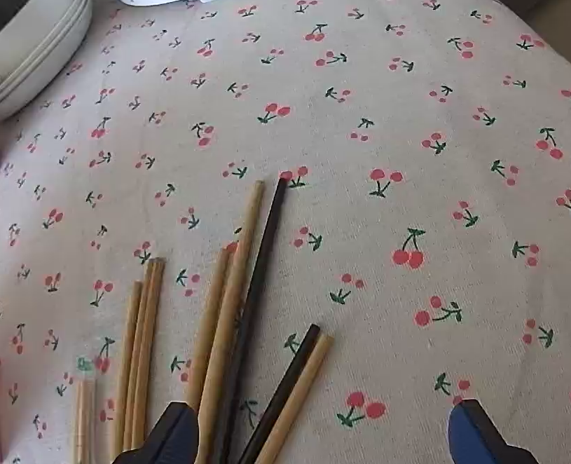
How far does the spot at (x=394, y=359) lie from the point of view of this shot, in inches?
6.0 inches.

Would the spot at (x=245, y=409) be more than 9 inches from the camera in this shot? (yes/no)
no

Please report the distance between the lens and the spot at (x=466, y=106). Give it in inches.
Close to 7.6 inches.

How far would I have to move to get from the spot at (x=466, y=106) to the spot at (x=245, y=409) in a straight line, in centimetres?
Estimated: 17.2 centimetres.

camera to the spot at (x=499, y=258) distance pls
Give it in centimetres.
Close to 15.6 centimetres.

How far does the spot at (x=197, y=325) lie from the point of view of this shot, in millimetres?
183 millimetres.

